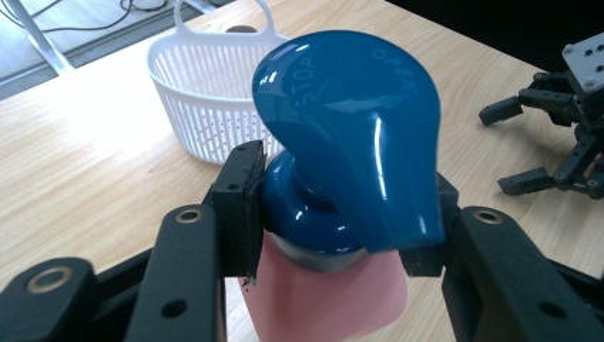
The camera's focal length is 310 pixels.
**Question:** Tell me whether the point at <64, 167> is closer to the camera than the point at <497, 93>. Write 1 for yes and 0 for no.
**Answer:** 1

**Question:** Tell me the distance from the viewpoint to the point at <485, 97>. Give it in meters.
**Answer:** 0.394 m

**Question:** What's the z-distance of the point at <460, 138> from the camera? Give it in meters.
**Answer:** 0.352 m

